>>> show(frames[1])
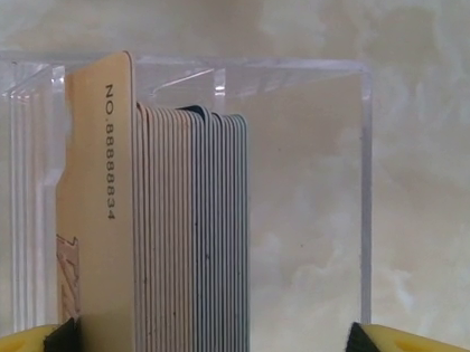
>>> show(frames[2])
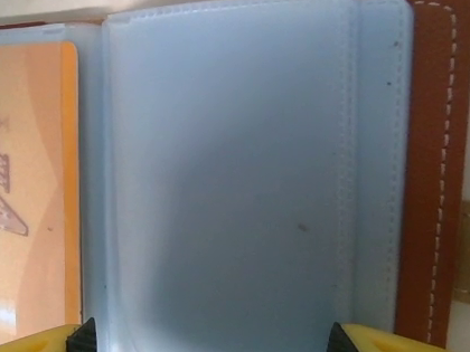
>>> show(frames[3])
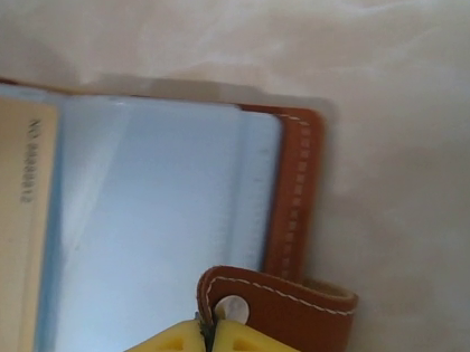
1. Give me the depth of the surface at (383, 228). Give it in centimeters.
Approximately 10.5 cm
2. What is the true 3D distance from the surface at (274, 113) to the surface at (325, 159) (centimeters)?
Approximately 1.7 cm
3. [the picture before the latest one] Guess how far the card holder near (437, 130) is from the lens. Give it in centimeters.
Approximately 9.1 cm
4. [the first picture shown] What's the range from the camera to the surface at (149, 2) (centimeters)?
Approximately 14.6 cm
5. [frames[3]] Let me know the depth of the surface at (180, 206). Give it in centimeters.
Approximately 11.5 cm
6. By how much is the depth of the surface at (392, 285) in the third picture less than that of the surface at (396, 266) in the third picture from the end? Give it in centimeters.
8.0 cm
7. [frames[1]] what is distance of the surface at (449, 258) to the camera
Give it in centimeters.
Approximately 19.4 cm
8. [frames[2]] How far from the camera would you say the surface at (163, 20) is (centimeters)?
Approximately 9.7 cm
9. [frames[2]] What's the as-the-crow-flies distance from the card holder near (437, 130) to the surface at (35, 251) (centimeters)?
Approximately 10.2 cm
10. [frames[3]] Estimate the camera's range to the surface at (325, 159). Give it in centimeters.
Approximately 11.1 cm
